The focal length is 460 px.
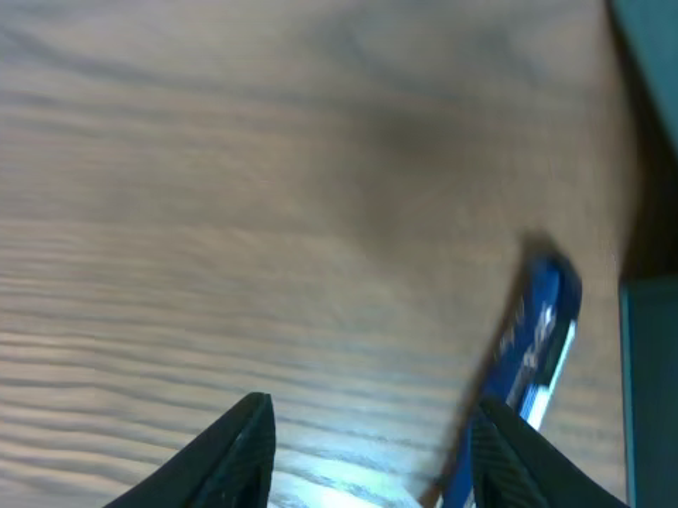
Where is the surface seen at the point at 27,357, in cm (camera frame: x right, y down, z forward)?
(-16.7, 5.6, 25.6)

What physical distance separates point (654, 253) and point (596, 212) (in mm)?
34

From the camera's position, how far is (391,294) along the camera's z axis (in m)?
0.230

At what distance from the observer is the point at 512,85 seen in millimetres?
232

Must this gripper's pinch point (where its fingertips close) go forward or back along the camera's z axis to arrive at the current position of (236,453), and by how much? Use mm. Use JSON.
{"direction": "back", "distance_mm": 22}

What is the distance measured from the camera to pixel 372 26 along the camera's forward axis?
0.810ft

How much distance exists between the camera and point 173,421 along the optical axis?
240 mm

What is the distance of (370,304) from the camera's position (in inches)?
9.11

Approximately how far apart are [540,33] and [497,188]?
8.7cm

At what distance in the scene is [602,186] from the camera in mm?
221

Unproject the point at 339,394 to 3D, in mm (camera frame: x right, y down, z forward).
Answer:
(1, 70, 229)

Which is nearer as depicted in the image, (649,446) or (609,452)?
(649,446)

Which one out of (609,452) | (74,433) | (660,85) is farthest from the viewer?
(74,433)

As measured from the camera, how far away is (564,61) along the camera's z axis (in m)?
0.230

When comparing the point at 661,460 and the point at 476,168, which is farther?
the point at 476,168

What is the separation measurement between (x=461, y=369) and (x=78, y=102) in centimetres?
25.5

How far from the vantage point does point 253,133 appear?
0.250 meters

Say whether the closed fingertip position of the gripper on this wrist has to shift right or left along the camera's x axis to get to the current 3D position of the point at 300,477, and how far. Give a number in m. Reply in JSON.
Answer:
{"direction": "left", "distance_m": 0.024}

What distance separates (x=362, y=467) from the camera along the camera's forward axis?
22.4 centimetres

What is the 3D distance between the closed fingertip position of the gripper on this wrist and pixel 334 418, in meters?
0.142

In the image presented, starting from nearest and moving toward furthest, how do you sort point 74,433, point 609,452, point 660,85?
point 660,85 → point 609,452 → point 74,433

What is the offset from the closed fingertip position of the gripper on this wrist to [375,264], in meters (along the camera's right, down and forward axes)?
(0.013, -0.029, 0.138)

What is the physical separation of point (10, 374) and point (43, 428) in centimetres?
3.4

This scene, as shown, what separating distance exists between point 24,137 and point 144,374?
152 mm

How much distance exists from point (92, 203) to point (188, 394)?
0.117 metres

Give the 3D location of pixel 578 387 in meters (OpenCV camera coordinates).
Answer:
(0.116, 0.064, 0.213)

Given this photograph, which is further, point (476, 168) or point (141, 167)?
point (141, 167)
